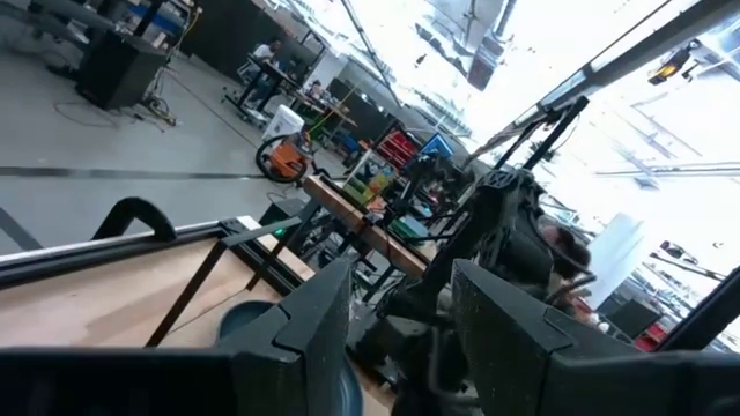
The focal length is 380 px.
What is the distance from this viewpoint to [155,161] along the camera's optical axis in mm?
2892

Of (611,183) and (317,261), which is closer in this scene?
(317,261)

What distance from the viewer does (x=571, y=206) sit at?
182.69 inches

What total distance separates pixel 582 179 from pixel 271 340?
5191 mm

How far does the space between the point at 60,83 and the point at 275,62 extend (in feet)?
9.589

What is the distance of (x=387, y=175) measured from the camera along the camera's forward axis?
79.96 inches

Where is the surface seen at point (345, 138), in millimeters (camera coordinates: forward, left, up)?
(5253, 385, 1024)

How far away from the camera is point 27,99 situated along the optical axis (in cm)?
240.4

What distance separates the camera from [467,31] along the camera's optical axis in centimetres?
457.6

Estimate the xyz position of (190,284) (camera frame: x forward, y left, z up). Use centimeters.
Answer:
(34.8, 17.0, -6.9)

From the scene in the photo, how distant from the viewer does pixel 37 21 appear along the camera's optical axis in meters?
2.933

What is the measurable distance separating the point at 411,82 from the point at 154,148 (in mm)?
3308

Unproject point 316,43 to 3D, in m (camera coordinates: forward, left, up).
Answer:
(5.260, 0.795, 2.368)

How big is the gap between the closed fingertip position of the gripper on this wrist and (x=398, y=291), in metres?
0.579

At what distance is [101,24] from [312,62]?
2.721m

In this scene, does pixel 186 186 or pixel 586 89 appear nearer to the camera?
pixel 586 89

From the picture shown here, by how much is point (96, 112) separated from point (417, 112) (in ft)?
11.814

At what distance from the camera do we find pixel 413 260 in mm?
1702

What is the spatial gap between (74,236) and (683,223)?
5.340 m

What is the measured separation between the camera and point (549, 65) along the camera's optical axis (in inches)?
164.25

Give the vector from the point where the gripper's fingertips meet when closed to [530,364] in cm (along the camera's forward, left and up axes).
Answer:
(-4.5, -1.7, -0.8)

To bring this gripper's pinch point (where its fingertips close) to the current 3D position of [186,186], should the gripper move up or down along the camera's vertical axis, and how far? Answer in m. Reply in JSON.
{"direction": "up", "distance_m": 0.210}

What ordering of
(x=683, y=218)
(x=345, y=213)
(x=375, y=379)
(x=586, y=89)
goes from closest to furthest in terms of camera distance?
(x=375, y=379) < (x=345, y=213) < (x=586, y=89) < (x=683, y=218)

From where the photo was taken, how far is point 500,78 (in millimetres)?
4773

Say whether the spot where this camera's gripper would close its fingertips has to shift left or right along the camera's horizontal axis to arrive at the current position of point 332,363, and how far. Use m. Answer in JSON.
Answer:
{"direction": "left", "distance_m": 0.018}

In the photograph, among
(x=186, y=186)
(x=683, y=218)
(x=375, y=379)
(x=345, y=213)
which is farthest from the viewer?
(x=683, y=218)
